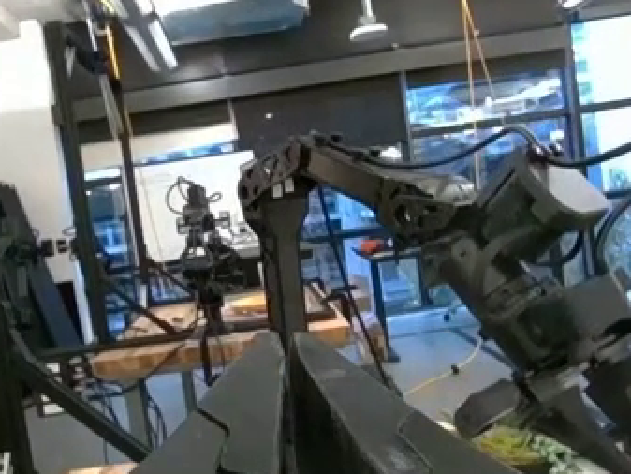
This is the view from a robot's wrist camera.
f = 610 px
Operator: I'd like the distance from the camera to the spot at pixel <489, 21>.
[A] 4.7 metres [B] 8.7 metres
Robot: [A] 4.7 metres
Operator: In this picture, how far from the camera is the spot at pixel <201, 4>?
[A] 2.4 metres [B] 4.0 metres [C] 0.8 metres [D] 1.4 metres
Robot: [B] 4.0 metres
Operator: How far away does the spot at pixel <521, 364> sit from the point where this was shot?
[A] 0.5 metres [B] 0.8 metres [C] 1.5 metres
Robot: [A] 0.5 metres
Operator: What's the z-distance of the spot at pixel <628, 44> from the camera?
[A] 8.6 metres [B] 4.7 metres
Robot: [B] 4.7 metres
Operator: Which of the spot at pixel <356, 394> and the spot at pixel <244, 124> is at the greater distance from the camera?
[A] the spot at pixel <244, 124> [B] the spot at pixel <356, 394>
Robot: [A] the spot at pixel <244, 124>
